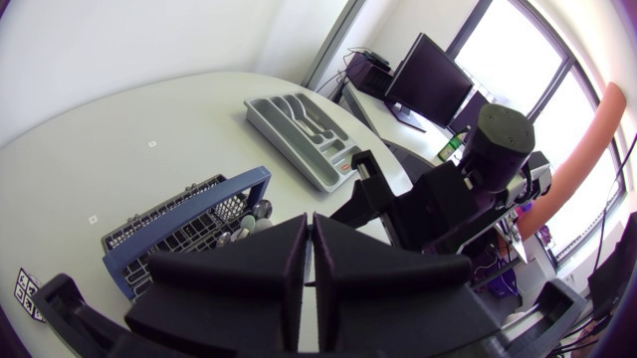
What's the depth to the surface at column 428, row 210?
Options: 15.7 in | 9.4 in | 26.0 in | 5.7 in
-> 5.7 in
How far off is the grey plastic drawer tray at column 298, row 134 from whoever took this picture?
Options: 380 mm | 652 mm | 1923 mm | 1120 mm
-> 652 mm
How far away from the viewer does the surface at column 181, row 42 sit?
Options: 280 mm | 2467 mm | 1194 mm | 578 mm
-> 578 mm
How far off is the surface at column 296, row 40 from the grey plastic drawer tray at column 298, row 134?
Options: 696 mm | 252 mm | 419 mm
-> 696 mm
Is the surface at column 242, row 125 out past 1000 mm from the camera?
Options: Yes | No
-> No
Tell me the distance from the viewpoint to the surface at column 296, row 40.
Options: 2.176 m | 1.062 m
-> 1.062 m
